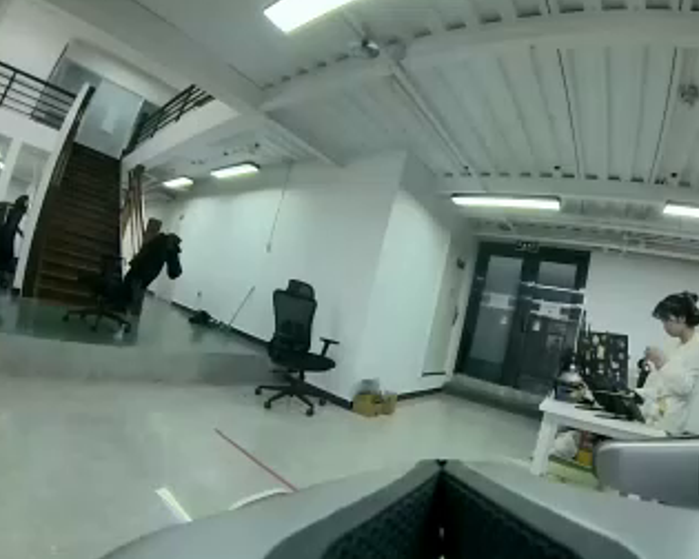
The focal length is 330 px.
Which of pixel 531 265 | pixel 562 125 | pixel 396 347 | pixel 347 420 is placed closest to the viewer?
pixel 562 125

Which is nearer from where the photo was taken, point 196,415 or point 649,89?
point 649,89

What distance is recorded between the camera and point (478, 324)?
15.846ft

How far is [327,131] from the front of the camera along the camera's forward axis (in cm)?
351.1

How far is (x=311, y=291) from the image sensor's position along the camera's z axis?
11.118 feet

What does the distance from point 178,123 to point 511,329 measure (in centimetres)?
567.5

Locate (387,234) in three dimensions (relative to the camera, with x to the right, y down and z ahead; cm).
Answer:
(37.2, -46.6, 338.4)

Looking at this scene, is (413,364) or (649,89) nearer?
(649,89)

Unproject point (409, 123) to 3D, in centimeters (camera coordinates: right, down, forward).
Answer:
(50.8, -146.6, 294.9)

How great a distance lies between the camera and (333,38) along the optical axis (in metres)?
2.185

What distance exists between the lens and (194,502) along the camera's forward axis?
132.0cm

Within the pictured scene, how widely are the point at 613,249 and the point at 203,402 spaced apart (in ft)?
16.715

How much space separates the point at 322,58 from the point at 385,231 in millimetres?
1667

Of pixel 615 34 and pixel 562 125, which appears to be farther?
pixel 562 125

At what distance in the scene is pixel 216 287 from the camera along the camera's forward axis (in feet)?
16.753

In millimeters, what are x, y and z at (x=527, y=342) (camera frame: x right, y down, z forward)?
(2533, 911, 4294)

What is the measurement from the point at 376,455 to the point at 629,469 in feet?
7.813

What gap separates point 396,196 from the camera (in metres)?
3.404

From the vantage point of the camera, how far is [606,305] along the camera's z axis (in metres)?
3.636

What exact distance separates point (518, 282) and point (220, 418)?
4221mm

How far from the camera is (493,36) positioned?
158.7cm

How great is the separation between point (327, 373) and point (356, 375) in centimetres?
34.3

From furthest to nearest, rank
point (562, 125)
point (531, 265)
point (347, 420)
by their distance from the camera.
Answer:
point (531, 265) → point (347, 420) → point (562, 125)
